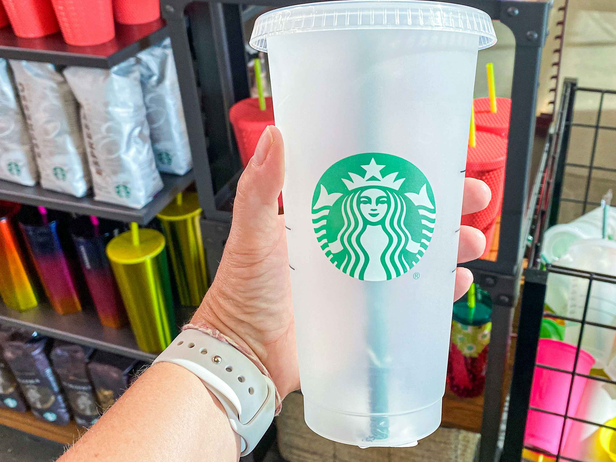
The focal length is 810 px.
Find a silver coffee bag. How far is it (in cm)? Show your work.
Location: (116, 133)
Opposite edges: (100, 69), (135, 208)
Apparent size = √((135 - 100)² + (208 - 69)²) = 143 px
Real size ≈ 20.3 cm
Distance = focal length · real size / apparent size = 810 · 20.3 / 143 = 115.0 cm
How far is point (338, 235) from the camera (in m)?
0.645
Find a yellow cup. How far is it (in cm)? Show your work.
Location: (145, 287)
Opposite edges: (133, 224), (158, 352)
Apparent size = √((158 - 133)² + (352 - 224)²) = 130 px
Real size ≈ 20.8 cm
Distance = focal length · real size / apparent size = 810 · 20.8 / 130 = 129.6 cm
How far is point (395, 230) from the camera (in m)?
0.638
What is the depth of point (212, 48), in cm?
119.6
